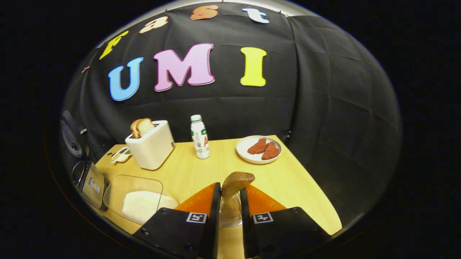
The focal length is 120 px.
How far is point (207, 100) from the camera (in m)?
0.626
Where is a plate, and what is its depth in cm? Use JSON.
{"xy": [247, 141], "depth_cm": 56.3}
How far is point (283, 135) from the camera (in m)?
0.831
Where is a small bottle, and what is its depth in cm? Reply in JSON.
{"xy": [197, 126], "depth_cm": 42.1}
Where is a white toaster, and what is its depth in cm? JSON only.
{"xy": [151, 148], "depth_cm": 36.3}
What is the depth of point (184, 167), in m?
0.421
